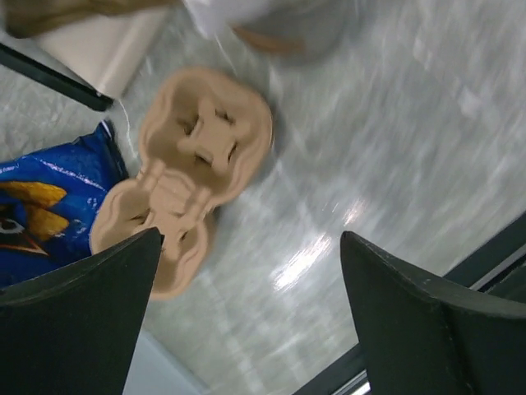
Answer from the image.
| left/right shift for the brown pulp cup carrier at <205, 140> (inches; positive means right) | -2 |
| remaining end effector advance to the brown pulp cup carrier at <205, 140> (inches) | 6 |
